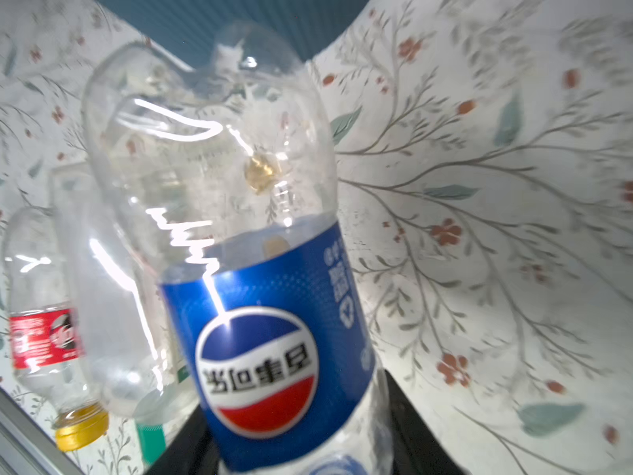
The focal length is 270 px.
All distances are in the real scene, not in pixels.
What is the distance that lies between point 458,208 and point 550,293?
0.06 m

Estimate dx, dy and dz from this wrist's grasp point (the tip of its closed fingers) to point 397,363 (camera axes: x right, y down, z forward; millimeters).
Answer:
(55, 25, 75)

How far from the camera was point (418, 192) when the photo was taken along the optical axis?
16.4 cm

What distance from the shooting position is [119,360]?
0.14 metres

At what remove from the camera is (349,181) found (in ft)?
0.57

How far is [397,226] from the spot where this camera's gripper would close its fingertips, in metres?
0.11

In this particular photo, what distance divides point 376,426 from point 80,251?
157 mm

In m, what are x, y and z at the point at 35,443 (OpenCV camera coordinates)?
(-0.275, 0.189, 0.253)

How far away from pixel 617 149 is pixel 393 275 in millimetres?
128

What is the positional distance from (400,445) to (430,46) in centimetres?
18.8

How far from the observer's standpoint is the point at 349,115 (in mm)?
173

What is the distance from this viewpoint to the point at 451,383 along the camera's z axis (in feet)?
0.53

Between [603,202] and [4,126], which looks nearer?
[603,202]

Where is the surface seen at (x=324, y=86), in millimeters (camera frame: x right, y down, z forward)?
(5, -95, 176)

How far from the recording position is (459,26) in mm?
156

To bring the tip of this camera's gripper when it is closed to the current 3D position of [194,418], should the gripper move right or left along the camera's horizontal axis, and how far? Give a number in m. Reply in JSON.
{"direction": "left", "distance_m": 0.028}

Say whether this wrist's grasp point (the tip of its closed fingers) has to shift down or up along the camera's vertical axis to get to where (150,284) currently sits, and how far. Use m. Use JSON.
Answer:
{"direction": "up", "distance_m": 0.026}

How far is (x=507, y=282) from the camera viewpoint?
0.507 feet

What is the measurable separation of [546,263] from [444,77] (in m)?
0.11

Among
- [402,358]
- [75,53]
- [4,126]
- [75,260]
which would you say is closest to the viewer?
[75,260]

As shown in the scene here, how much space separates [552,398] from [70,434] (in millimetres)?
304

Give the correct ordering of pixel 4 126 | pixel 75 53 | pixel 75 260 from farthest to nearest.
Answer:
pixel 4 126 → pixel 75 53 → pixel 75 260

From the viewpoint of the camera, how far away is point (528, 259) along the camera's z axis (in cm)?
15.2

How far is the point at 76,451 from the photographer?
0.788ft

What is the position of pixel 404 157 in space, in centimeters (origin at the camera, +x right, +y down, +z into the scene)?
(5.4, -4.6, 16.6)

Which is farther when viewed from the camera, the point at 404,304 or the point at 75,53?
the point at 75,53

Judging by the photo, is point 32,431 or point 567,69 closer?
point 567,69
